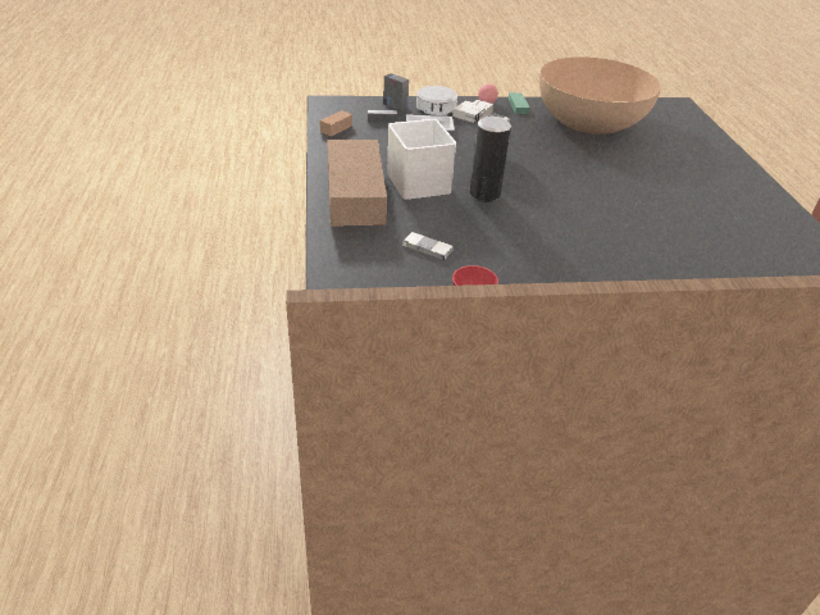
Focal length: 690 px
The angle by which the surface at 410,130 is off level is 90°.
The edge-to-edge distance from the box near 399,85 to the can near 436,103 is 2 centimetres.
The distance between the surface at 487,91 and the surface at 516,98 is 7 centimetres.
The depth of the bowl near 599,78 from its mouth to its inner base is 8 centimetres.
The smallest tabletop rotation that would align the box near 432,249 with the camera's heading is 64°.
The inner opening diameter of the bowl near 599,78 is 24 centimetres.
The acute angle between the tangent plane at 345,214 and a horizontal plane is 90°.
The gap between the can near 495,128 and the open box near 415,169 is 3 centimetres.
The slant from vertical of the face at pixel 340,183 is 90°.
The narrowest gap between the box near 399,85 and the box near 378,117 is 4 centimetres.
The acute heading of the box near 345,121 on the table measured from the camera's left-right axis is 53°.
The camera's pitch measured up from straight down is 51°.
